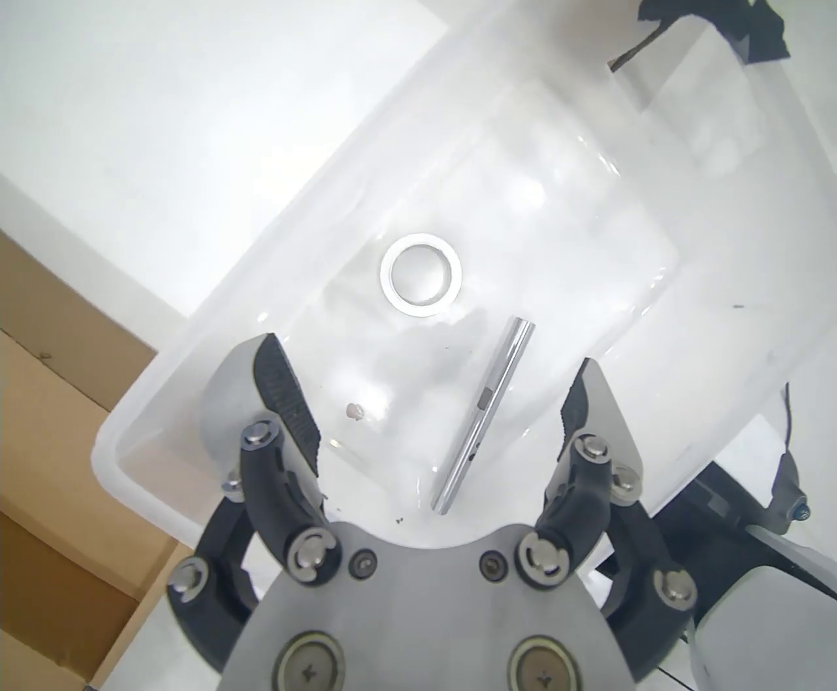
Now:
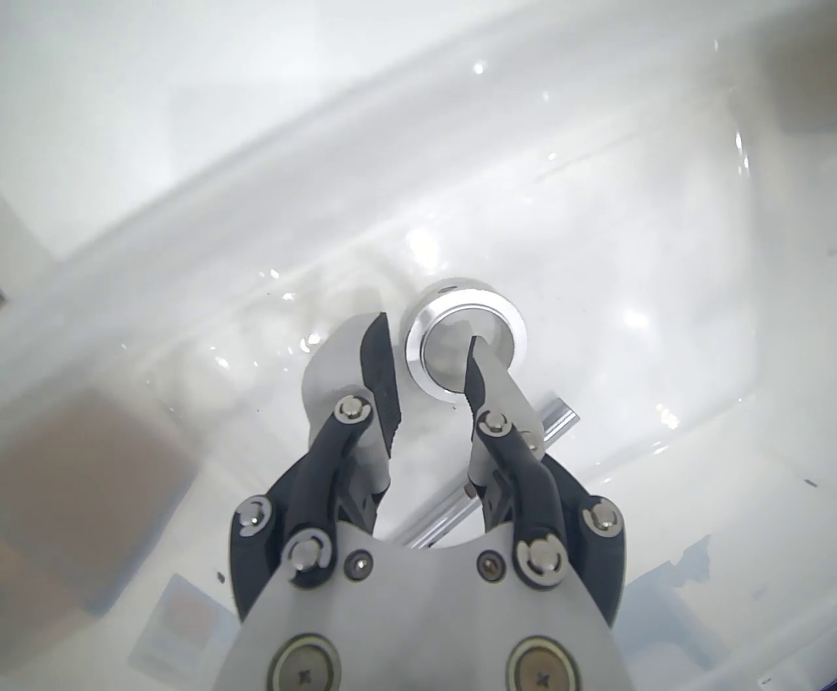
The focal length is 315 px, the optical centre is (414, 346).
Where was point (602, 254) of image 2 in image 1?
[494, 205]
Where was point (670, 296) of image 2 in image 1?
[559, 216]
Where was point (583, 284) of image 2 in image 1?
[489, 228]
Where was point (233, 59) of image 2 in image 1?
[241, 169]
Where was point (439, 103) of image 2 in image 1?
[356, 154]
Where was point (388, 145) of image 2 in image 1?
[335, 186]
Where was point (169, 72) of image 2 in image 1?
[210, 186]
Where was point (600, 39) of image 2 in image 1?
[437, 81]
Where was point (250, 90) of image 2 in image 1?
[254, 182]
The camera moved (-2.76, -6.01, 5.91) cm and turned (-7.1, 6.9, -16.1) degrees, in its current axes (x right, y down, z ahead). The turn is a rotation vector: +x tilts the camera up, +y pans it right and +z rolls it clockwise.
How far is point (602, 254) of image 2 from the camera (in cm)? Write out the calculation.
Same point in image 1: (494, 205)
Lens distortion: small
Corrected for the turn = (494, 205) rotated by (7.1, -6.9, 16.1) degrees = (501, 185)
Shift in x = 501 - 602 = -101 px
Pixels from centre = 501 - 414 = 87 px
Depth = (focal length × move right - pixels from centre × move ahead) / shift = (315 × (-2.76) - 87 × 5.91) / (-101) = (-869.4 - 514.17) / (-101) = -1383.57 / (-101) = 13.7 cm
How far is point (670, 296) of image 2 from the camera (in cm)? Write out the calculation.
Same point in image 1: (559, 216)
Lens distortion: too large to triangulate
Depth by eye ≈ 14.4 cm
